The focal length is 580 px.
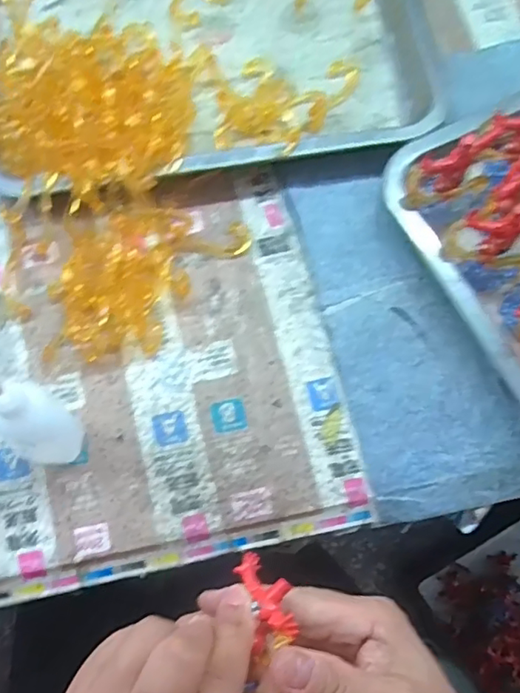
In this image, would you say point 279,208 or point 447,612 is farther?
point 447,612

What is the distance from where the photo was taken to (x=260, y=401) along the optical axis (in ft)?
1.153

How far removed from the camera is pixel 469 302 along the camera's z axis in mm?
365

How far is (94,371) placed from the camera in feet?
1.155

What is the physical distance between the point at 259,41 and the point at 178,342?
0.235 metres

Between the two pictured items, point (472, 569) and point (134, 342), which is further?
point (472, 569)

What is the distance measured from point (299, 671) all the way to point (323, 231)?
0.902 feet

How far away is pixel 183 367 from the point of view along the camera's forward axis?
358 millimetres

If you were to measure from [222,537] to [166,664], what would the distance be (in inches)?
4.96

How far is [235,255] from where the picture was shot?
39.3cm

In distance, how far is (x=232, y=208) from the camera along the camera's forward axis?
40.7 centimetres

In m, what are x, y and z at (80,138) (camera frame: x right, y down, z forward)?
(-0.113, -0.124, 0.382)

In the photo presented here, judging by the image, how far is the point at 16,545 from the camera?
304 millimetres

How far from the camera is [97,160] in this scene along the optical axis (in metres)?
0.380

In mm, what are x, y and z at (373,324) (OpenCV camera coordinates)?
(69, -10, 374)

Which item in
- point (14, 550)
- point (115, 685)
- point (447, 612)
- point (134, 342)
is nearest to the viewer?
point (115, 685)

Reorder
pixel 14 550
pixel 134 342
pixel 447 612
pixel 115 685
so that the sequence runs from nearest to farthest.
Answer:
pixel 115 685
pixel 14 550
pixel 134 342
pixel 447 612

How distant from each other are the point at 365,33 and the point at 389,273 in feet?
0.623

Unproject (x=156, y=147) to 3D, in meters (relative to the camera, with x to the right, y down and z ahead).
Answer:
(-0.065, -0.117, 0.381)

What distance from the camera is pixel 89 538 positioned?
0.310 m

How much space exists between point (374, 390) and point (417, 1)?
10.87 inches

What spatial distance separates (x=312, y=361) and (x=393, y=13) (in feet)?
0.847
